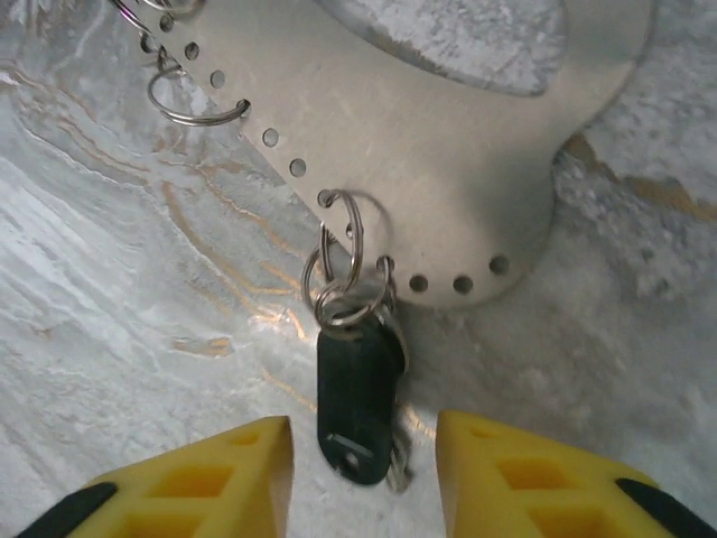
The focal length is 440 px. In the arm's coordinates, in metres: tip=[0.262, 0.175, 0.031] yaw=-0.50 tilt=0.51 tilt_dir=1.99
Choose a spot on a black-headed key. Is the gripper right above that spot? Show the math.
Black-headed key: pixel (356, 398)
Where the gripper would land: (383, 413)
Offset right in the image ≈ -0.006 m
Offset up in the image ≈ 0.002 m
Image right, in the arm's axes = (cos(yaw), sin(yaw)) = (cos(-0.50), sin(-0.50)) = (0.878, -0.479)
Image up, in the arm's axes = (-sin(yaw), cos(yaw)) = (0.479, 0.878)
Move = offset right × image right + offset up × image up = -0.006 × (0.878, -0.479) + 0.002 × (0.479, 0.878) = (-0.004, 0.005) m
Target = tip + move = (0.262, 0.175) + (-0.004, 0.005) = (0.258, 0.180) m
Distance to move = √((-0.004)² + 0.005²) = 0.006 m
Lined up (within 0.02 m)? 0.006 < 0.02, so yes
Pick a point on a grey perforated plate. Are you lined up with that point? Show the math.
Grey perforated plate: pixel (471, 157)
Where the gripper would land: (383, 413)
Offset right in the image ≈ 0.019 m
Offset up in the image ≈ 0.058 m
Image right, in the arm's axes = (cos(yaw), sin(yaw)) = (cos(-0.50), sin(-0.50)) = (0.878, -0.479)
Image up, in the arm's axes = (-sin(yaw), cos(yaw)) = (0.479, 0.878)
Move = offset right × image right + offset up × image up = 0.019 × (0.878, -0.479) + 0.058 × (0.479, 0.878) = (0.044, 0.042) m
Target = tip + move = (0.262, 0.175) + (0.044, 0.042) = (0.306, 0.217) m
Distance to move = √(0.044² + 0.042²) = 0.061 m
Lined up (within 0.02 m)? 0.061 ≥ 0.02, so no
